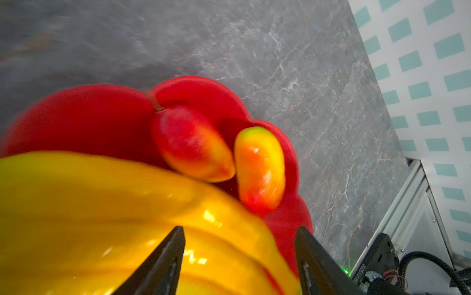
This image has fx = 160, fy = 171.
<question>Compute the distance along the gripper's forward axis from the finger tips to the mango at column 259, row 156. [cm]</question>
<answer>5.9</answer>
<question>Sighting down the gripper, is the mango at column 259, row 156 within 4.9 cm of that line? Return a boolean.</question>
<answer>True</answer>
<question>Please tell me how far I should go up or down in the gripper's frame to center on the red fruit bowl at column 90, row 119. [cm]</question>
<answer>5.1 up</answer>
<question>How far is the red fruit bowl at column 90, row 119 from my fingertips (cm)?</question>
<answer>12.1</answer>
